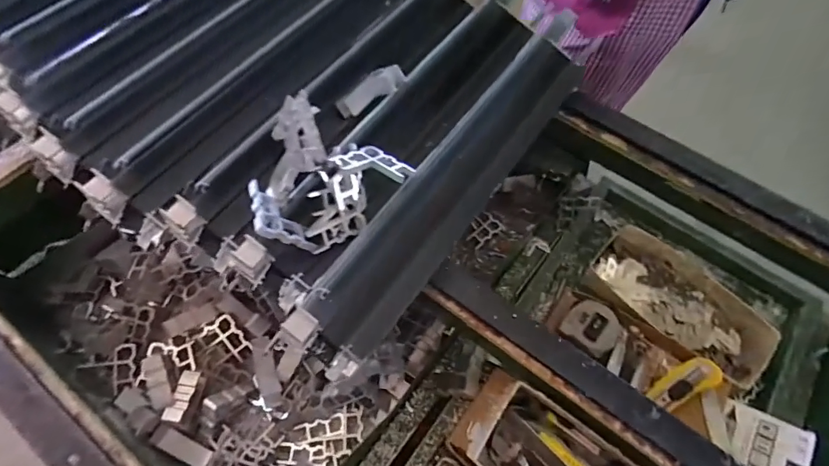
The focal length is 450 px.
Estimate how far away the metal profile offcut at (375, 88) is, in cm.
52.0
